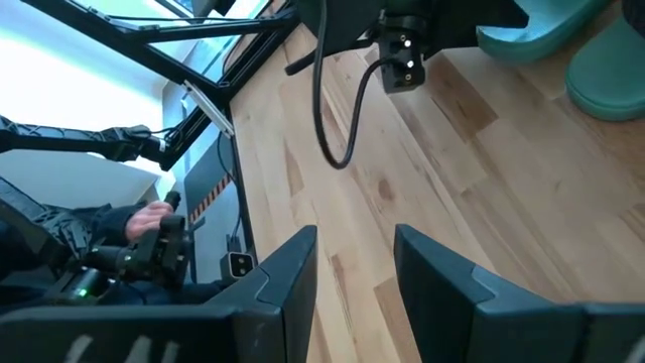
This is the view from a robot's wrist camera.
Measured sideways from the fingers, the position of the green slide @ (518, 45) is 17.8 centimeters right.
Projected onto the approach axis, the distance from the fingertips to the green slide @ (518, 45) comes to 25.5 centimeters.
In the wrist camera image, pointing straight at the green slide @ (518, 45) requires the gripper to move up.
